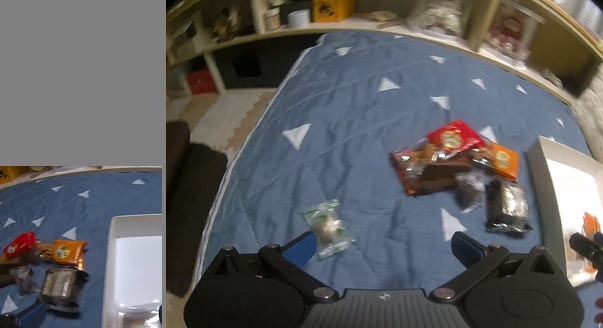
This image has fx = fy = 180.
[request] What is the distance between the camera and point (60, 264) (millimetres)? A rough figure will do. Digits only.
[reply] 334
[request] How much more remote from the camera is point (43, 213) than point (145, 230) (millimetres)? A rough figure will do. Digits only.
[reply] 129
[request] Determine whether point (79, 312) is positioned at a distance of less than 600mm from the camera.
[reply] yes
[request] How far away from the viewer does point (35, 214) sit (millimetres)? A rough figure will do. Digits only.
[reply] 470
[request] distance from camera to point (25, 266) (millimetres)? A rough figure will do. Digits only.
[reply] 311
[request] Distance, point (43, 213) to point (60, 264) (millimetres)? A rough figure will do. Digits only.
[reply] 191
